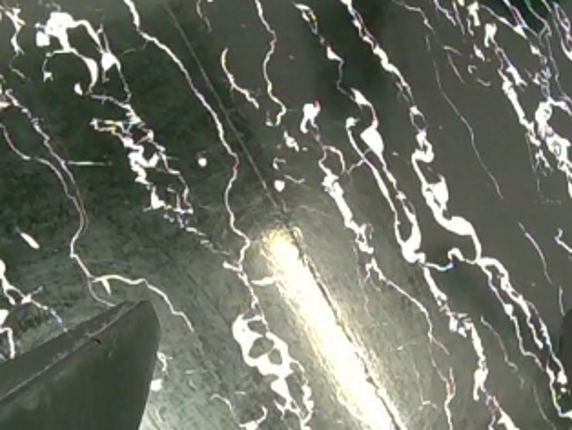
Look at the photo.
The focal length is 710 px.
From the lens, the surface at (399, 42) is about 50.2 centimeters away.
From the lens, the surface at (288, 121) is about 44.6 centimeters away.
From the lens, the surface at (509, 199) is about 51.7 centimeters away.
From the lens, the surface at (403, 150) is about 48.1 centimeters away.
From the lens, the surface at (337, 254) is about 43.9 centimeters away.
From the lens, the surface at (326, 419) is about 41.1 centimeters away.
